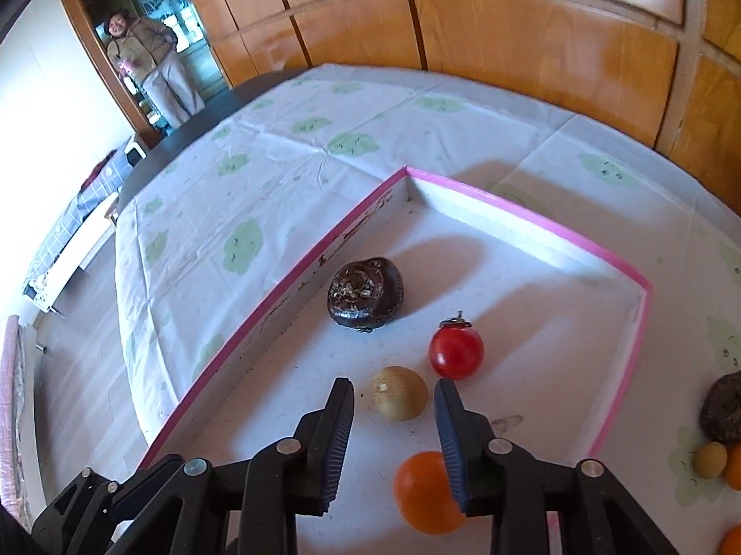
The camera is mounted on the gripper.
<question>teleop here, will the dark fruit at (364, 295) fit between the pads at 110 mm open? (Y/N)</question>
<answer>Y</answer>
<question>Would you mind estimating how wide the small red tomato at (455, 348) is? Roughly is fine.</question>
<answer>Around 28 mm across.</answer>
